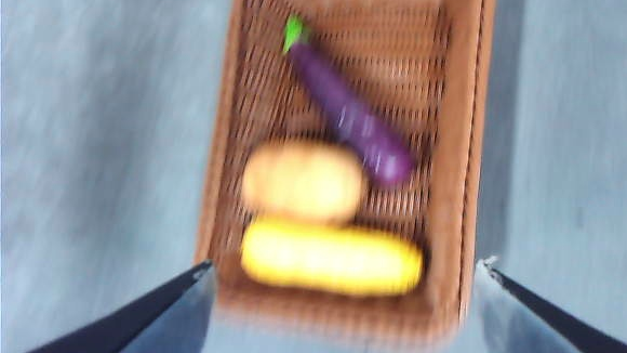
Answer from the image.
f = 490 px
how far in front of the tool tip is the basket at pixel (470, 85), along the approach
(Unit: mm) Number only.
211
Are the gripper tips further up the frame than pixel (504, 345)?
yes
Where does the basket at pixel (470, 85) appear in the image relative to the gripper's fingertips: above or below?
above
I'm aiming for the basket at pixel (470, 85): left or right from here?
right
